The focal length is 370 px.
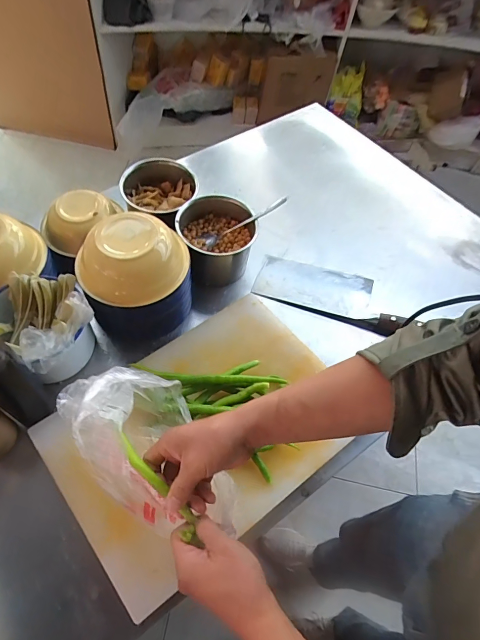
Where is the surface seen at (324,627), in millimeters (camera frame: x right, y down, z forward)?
(243, 903, 977)

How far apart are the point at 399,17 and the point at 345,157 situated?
1.098 m

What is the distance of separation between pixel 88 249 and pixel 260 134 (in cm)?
72.5

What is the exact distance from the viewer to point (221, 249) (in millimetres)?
748

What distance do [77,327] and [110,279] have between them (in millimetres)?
92

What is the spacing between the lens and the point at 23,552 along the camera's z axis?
43.5 cm

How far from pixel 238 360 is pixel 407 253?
0.473m

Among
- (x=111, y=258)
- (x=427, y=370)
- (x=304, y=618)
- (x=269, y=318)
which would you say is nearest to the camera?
(x=427, y=370)

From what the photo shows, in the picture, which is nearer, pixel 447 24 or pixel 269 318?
pixel 269 318

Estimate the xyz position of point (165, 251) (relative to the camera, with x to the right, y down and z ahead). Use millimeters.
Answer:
(-129, -107, 625)

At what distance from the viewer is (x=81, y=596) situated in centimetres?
42.4

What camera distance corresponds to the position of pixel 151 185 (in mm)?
797

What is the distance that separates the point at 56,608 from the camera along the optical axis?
0.414m

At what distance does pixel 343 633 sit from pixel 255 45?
7.927 ft

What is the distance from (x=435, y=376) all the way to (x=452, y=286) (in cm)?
53.6

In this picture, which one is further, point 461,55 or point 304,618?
point 461,55

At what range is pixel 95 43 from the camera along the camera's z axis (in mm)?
1776

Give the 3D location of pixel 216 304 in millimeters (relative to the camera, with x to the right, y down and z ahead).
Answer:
(-51, -22, 737)

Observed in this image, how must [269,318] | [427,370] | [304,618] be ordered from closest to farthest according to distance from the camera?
[427,370] < [269,318] < [304,618]

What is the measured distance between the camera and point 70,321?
566 millimetres

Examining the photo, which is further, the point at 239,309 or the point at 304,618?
the point at 304,618

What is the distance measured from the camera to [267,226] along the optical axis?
0.864 m

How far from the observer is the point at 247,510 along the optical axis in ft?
1.710
